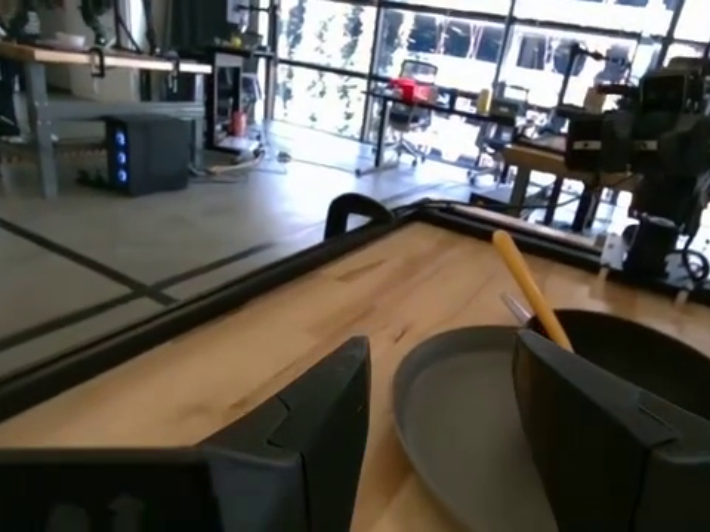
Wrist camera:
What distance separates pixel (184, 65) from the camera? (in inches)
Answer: Looks like 133.6 inches.
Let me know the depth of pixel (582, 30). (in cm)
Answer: Approximately 381.5 centimeters.
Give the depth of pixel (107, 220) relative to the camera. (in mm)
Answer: Somewhere near 2982 millimeters.
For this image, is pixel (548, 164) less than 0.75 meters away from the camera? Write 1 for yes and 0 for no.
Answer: 0
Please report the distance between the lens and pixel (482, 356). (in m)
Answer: It's about 0.431 meters away.
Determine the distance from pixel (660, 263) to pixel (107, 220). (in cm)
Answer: About 302.9 centimeters.
